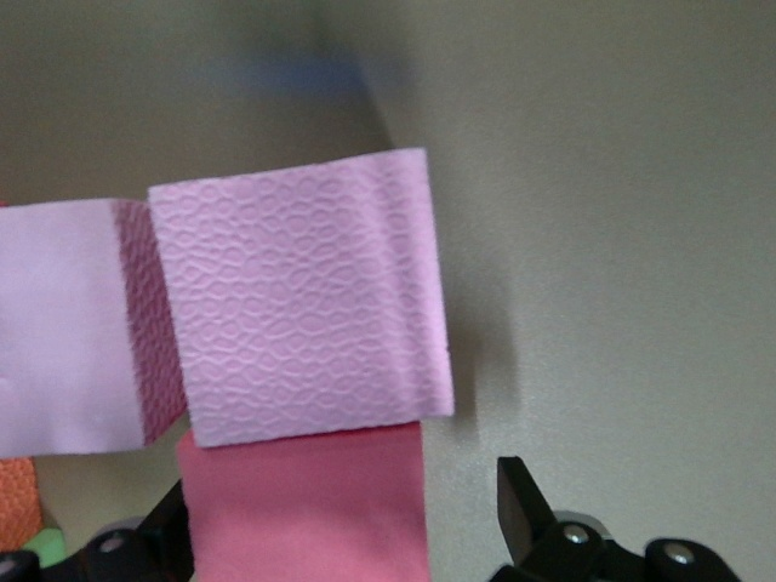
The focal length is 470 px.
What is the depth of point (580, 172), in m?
0.16
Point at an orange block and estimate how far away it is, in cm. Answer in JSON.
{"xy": [20, 502], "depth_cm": 16.7}
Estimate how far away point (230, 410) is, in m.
0.10
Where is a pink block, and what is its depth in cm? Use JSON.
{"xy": [303, 269], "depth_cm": 10.2}
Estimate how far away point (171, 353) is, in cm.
12.3
